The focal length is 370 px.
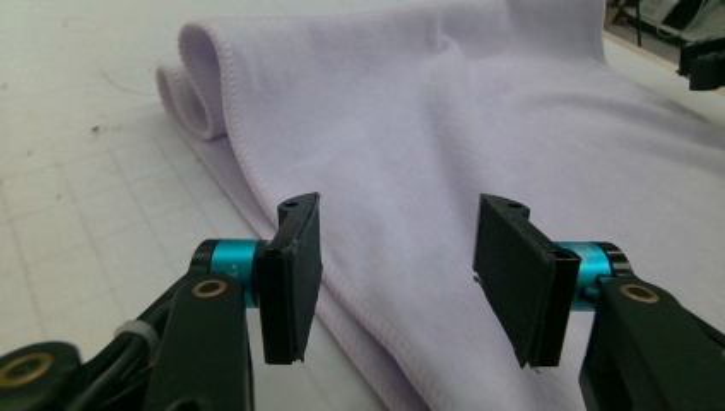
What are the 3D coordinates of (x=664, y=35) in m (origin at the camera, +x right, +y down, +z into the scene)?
(2.180, -1.231, 2.663)

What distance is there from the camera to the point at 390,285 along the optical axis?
0.480ft

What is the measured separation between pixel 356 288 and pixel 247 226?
0.175 feet

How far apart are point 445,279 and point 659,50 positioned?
3.248 meters

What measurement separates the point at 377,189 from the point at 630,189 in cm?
16.4

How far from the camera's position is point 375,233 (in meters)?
0.162

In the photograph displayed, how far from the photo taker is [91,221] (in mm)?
144

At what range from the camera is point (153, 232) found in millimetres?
146

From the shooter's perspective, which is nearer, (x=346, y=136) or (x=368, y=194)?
(x=368, y=194)

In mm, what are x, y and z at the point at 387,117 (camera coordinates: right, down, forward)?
(14, -51, 216)

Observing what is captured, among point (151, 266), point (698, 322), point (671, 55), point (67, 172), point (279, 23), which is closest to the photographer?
point (698, 322)

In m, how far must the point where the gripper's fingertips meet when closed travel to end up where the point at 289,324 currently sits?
0.049

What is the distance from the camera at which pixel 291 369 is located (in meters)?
0.121

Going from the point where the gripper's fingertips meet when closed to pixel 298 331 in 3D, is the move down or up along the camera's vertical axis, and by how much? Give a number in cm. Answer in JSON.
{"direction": "down", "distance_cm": 1.9}

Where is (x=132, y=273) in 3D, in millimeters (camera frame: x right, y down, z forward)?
(-83, 24, 133)

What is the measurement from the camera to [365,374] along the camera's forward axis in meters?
0.124

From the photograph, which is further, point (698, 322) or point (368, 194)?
point (368, 194)

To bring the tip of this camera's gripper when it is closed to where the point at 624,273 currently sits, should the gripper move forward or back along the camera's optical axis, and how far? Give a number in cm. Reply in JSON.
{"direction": "back", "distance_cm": 3.7}

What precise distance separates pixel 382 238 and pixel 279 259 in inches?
3.64

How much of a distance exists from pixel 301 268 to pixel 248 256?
0.038 ft

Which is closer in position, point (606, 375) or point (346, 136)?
point (606, 375)

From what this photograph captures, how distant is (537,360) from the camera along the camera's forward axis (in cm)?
7.5

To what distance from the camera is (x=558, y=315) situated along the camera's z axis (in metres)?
0.072

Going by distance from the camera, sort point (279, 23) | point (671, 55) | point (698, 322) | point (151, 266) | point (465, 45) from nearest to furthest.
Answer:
point (698, 322), point (151, 266), point (279, 23), point (465, 45), point (671, 55)

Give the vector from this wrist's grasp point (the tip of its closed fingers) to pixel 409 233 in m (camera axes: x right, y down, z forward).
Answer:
(0.011, 0.005, 0.054)

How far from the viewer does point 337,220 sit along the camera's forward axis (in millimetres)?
163

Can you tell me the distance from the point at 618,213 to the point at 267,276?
214 mm
